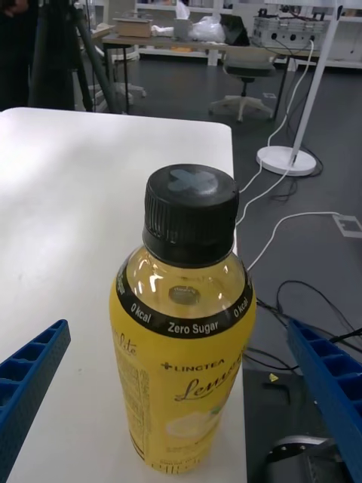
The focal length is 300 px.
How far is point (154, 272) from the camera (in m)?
0.105
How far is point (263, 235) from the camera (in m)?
1.613
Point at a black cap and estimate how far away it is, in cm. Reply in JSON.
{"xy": [184, 215], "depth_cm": 8.6}
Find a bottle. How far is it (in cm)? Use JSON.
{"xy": [181, 319], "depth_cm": 10.1}
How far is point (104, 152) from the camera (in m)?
0.601
